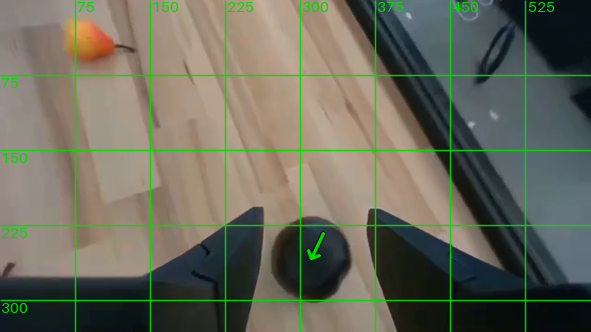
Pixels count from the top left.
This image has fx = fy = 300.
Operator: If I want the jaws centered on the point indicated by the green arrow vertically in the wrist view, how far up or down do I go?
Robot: A correction of 0.066m down.
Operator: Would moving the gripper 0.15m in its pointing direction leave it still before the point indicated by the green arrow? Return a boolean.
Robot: false
